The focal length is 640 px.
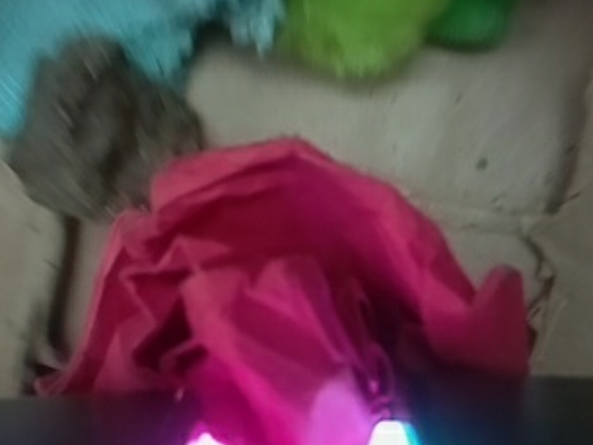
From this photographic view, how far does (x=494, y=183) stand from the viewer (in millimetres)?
141

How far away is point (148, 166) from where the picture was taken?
12.0 cm

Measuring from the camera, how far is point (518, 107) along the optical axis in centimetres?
13.8

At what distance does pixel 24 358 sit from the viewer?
0.448 feet

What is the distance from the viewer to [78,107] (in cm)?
10.6

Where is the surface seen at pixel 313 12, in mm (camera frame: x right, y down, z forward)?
(3, -36, 110)

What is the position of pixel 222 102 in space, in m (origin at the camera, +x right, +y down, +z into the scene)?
(-0.016, -0.026, 0.140)

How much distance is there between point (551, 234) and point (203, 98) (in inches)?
3.17

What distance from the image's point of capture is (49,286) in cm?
13.7

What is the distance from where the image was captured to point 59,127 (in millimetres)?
107

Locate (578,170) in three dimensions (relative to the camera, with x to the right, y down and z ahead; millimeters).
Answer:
(57, -10, 129)

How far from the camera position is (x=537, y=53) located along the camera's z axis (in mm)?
135

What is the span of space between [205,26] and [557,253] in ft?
0.295

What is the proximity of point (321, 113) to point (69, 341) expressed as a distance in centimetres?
7.7

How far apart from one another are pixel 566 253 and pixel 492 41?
0.048 meters

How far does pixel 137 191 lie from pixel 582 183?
0.290ft

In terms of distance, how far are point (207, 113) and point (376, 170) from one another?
3.9cm

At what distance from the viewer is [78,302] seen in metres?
0.145
